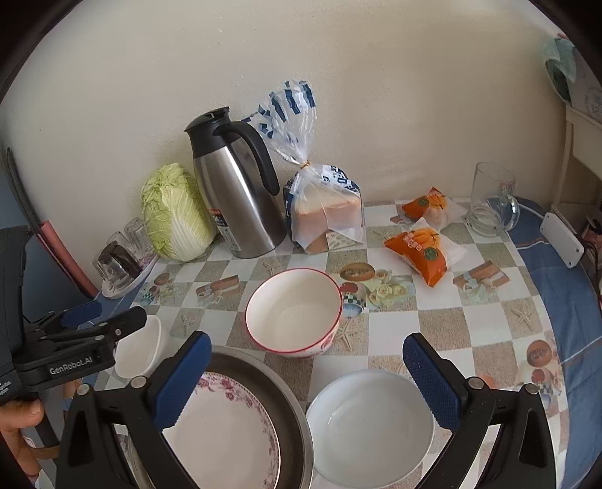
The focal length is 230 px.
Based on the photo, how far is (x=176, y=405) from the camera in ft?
0.217

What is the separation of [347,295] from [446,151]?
349 mm

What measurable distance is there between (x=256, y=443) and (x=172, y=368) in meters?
0.176

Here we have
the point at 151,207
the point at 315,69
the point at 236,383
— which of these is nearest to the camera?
the point at 236,383

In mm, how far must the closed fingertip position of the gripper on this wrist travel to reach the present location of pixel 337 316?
109

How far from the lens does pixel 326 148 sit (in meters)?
0.404

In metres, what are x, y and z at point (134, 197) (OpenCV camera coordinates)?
(-0.523, -0.207, 0.544)

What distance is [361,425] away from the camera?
186 mm

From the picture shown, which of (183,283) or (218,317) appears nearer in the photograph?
(218,317)

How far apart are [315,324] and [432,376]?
22.7cm

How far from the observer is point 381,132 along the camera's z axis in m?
0.362

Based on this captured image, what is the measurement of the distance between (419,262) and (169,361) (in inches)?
12.15

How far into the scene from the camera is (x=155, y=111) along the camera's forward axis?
359mm

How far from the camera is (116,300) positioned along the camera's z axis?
46.3 cm

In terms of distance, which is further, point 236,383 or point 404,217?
point 404,217

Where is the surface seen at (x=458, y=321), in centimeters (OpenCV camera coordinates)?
(19.7, 7.3, 24.2)

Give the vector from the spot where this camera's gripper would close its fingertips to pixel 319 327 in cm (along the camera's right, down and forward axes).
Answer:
(1.7, 4.4, 16.0)

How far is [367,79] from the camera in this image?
29.4 centimetres

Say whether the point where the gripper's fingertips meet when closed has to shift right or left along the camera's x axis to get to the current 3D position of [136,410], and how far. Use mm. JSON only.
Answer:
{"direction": "left", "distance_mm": 56}

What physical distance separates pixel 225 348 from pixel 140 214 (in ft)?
2.019

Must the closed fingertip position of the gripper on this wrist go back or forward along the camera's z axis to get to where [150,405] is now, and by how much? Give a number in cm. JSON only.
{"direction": "back", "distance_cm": 7.4}

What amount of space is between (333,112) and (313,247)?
0.829 feet

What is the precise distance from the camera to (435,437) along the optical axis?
0.160 meters

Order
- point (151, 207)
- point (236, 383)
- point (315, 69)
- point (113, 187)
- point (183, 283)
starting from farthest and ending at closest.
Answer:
point (113, 187) → point (183, 283) → point (151, 207) → point (315, 69) → point (236, 383)

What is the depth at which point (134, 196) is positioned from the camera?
21.27 inches

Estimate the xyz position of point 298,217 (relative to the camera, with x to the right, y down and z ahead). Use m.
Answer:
(-0.010, -0.068, 0.330)

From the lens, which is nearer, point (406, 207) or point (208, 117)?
point (208, 117)
